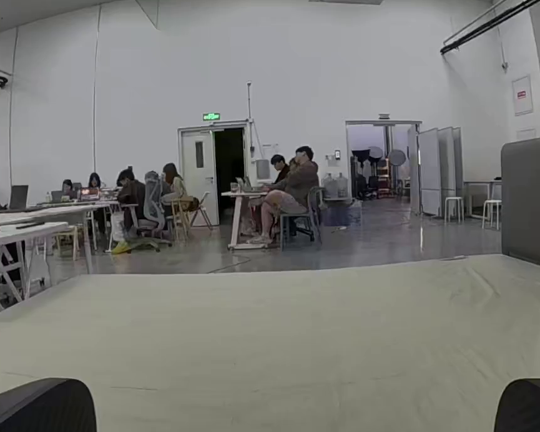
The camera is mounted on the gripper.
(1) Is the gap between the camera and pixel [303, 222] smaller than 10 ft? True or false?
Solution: false
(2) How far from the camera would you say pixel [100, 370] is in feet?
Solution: 2.2 ft
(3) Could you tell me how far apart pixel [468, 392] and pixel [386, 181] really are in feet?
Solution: 26.1 ft
